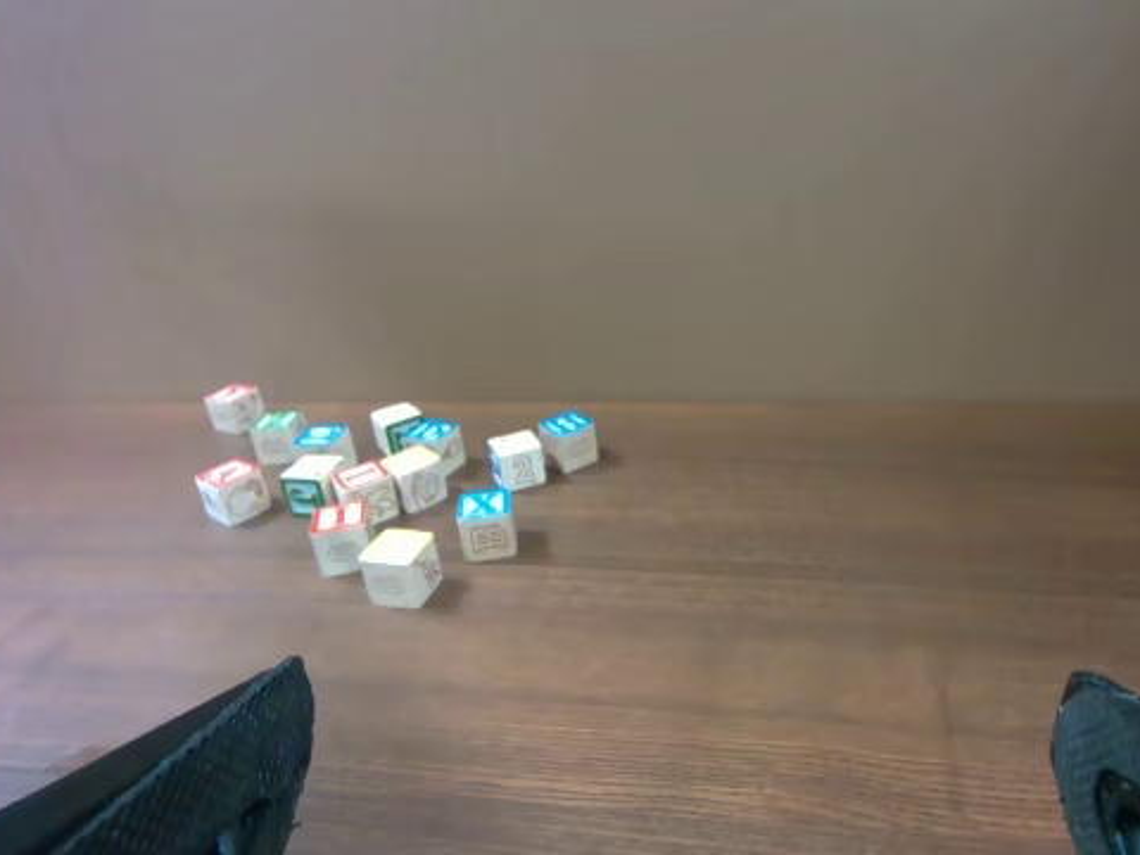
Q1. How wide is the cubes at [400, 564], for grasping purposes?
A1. ~3.8 cm

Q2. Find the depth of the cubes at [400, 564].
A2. ~39.8 cm

